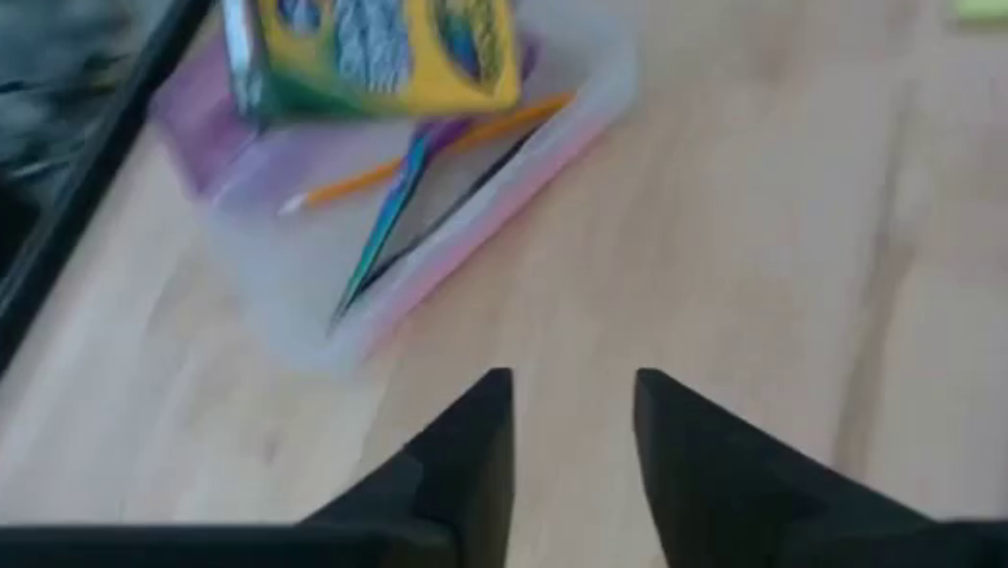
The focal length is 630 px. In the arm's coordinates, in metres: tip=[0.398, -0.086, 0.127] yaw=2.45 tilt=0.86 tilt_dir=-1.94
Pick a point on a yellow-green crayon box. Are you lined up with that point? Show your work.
Yellow-green crayon box: pixel (381, 41)
Where the gripper would land if lowered vertically: (681, 498)
Error right in the picture ≈ -0.072 m
Error up in the picture ≈ 0.144 m
Picture right, in the arm's axes = (cos(yaw), sin(yaw)) = (cos(2.45), sin(2.45)) = (-0.770, 0.638)
Picture up, in the arm's axes = (-sin(yaw), cos(yaw)) = (-0.638, -0.770)
Move = error right · picture right + error up · picture up = -0.072 · (-0.770, 0.638) + 0.144 · (-0.638, -0.770) = (-0.036, -0.157) m
Goal = tip + move = (0.398, -0.086) + (-0.036, -0.157) = (0.362, -0.243) m
Distance to move = √((-0.036)² + (-0.157)²) = 0.161 m
Lined up (within 0.02 m)? 0.161 ≥ 0.02, so no
